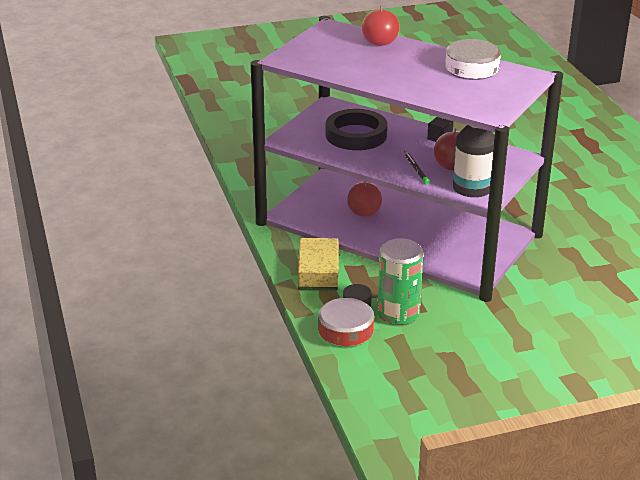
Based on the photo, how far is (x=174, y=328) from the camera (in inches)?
125.61

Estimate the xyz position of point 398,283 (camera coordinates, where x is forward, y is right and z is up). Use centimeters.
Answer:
(176.3, 11.8, -6.5)

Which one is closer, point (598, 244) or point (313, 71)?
point (313, 71)

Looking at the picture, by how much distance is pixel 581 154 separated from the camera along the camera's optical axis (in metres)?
2.257

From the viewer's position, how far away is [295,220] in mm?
2041

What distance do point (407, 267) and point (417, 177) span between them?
19.1 centimetres

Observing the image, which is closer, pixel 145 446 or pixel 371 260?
pixel 371 260

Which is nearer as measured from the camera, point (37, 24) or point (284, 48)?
point (284, 48)

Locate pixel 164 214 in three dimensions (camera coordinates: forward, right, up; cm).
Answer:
(367.2, -48.6, 8.0)

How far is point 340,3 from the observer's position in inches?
200.82

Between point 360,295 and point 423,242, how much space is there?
0.209 metres

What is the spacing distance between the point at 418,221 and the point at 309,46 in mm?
358

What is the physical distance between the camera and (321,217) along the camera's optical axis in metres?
2.049

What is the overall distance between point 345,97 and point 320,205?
1.465ft

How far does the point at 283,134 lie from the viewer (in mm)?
1992

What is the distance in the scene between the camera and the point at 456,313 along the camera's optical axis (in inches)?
72.28

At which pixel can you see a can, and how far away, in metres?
(472, 59), 1.813 metres

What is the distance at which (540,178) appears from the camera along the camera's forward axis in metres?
1.950

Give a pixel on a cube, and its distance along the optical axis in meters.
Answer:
[439,128], 1.952 meters
